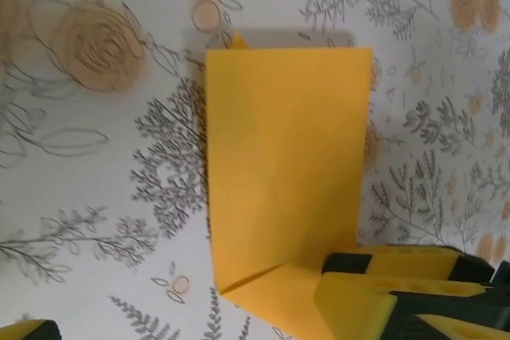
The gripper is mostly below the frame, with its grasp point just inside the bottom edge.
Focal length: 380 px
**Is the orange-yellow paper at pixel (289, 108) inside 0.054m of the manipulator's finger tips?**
no

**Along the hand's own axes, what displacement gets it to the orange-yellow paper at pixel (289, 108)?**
right 0.027m / up 0.033m / forward 0.098m

